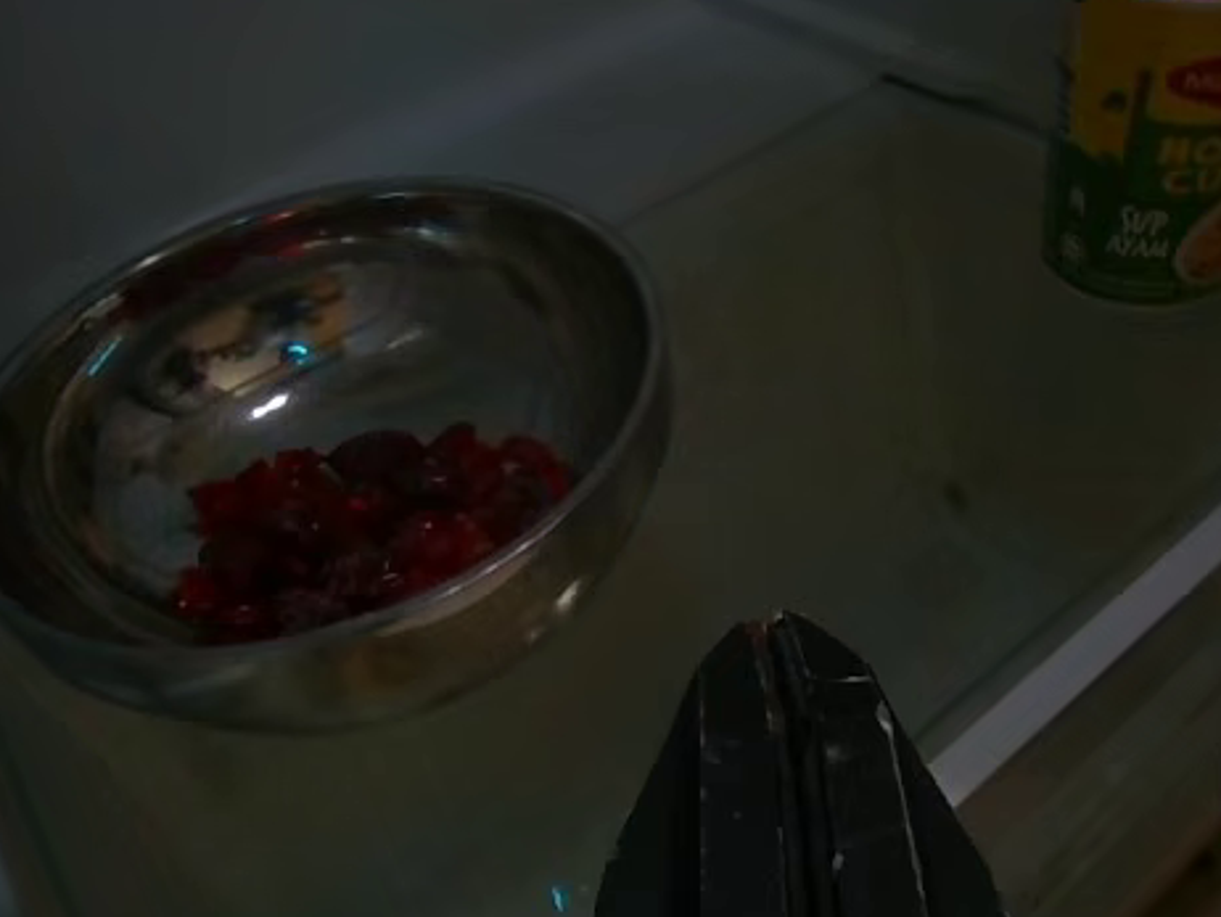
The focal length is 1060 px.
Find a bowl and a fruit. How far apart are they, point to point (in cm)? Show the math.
Bowl: at (321, 315), depth ≈ 30.3 cm
Fruit: at (315, 540), depth ≈ 28.0 cm
Offset in the image plane ≈ 6.5 cm
Depth offset = 30.3 - 28.0 = 2.3 cm
Straight-line distance = √(offset in the image plane² + depth offset²) = √(6.5² + 2.3²) = 6.9 cm
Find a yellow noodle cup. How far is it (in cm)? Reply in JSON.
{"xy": [1190, 96], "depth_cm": 28.7}
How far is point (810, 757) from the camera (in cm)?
8.2
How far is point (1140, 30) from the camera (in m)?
0.28
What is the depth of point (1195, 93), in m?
0.29
